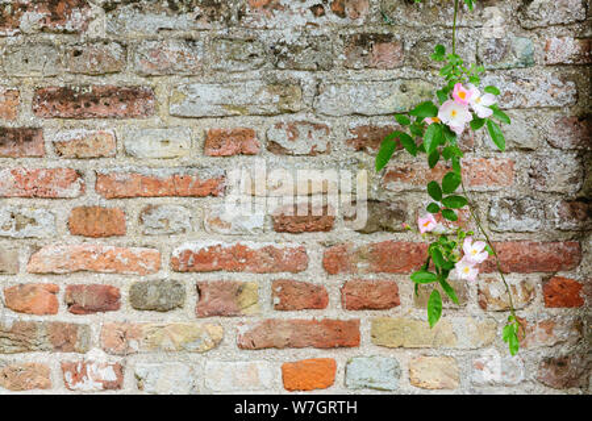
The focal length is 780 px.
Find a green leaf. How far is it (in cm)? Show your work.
Location: (434, 308)
Edge pixels: (432, 326), (436, 290)
Size in pixels = √((436 − 432)² + (326 − 290)²) = 36 px
Actual size ≈ 5.6 cm
Depth = focal length × actual size / size in pixels = 780 × 5.6 / 36 = 121.3 cm
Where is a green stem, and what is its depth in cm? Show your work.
Location: (491, 246)
Edge pixels: (462, 182), (515, 319)
Size in pixels = √((515 − 462)² + (319 − 182)²) = 147 px
Actual size ≈ 23.5 cm
Depth = focal length × actual size / size in pixels = 780 × 23.5 / 147 = 124.7 cm
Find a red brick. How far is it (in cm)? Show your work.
Location: (238, 258)
Edge pixels: (171, 258), (307, 259)
Size in pixels = √((307 − 171)² + (259 − 258)²) = 136 px
Actual size ≈ 21.9 cm
Depth = focal length × actual size / size in pixels = 780 × 21.9 / 136 = 125.6 cm
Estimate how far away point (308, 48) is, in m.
1.247
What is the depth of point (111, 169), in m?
1.252
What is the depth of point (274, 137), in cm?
125.0
